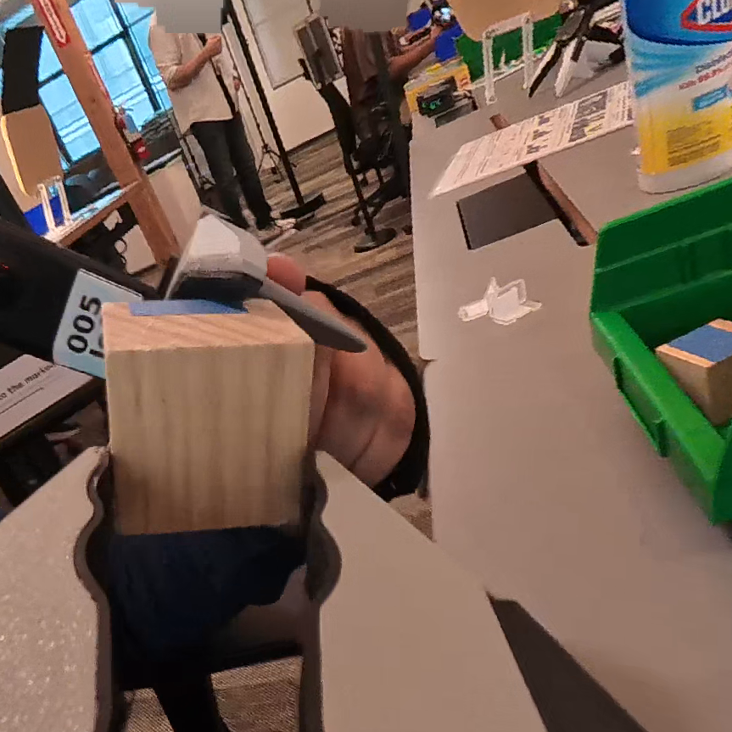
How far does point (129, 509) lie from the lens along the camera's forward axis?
126 millimetres

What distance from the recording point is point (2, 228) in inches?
9.88

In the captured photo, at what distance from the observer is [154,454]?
0.409 ft

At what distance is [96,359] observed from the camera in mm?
279

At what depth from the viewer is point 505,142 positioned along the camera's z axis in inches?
52.03

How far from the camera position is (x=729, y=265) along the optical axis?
48.9 centimetres

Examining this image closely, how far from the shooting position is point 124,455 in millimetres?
123

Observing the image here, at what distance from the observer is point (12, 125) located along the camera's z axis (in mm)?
2146
